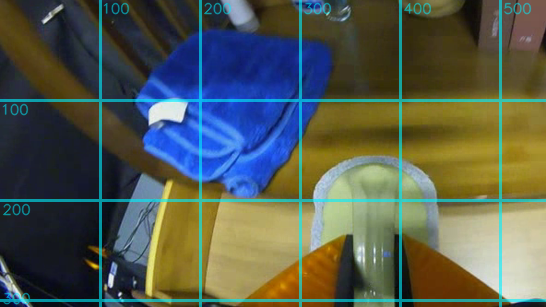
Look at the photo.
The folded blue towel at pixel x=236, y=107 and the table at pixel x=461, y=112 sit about 21 centimetres from each other.
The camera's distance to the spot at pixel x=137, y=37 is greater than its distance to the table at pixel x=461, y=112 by 9 centimetres.
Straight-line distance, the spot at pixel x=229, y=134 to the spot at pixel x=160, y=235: 18 centimetres.
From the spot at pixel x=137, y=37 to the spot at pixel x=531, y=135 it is 43 centimetres.
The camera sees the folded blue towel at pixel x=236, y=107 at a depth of 27 centimetres.
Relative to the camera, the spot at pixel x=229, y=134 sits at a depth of 27 centimetres.
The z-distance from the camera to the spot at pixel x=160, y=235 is 33 centimetres.
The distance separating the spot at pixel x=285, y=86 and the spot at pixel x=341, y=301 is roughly 23 centimetres.
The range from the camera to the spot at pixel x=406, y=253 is 11 centimetres.
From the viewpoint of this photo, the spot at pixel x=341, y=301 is 8 centimetres away.
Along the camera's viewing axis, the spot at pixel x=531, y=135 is 19 centimetres out.
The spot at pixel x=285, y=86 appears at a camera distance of 27 centimetres.
